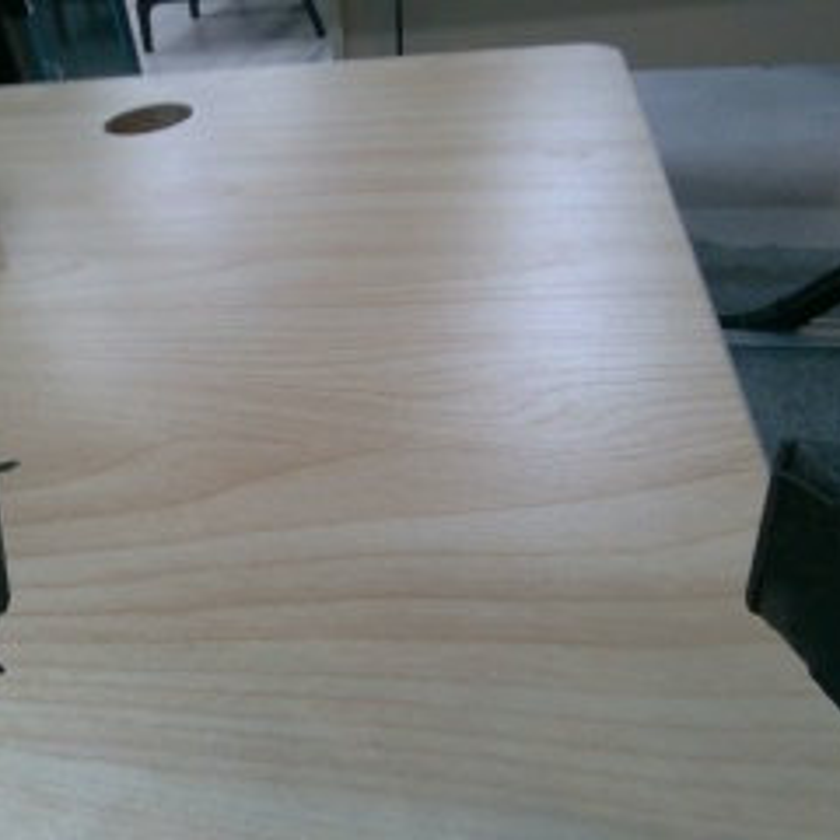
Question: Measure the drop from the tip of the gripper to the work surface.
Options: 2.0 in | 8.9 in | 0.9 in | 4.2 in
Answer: 2.0 in

